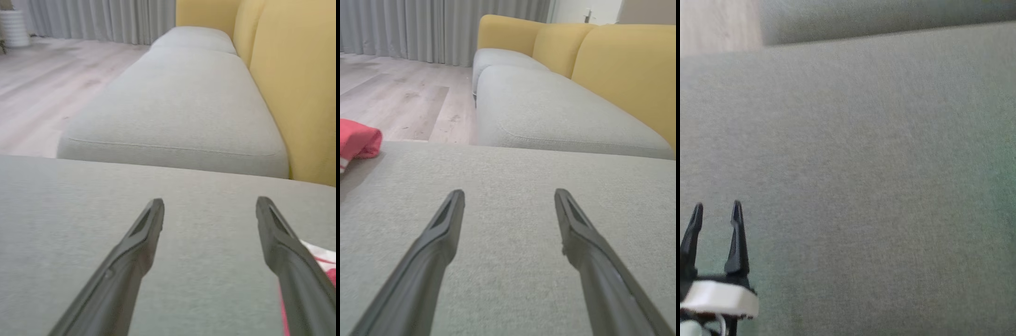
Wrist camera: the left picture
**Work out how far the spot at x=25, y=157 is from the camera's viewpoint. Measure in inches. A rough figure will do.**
17 inches.

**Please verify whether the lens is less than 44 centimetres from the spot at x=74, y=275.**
Yes.

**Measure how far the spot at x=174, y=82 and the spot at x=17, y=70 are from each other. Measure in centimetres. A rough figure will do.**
200 centimetres.

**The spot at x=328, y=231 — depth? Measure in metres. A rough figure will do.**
0.27 metres.

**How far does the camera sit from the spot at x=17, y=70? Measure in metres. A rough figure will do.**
2.20 metres.

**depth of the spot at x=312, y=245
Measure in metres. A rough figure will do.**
0.25 metres.

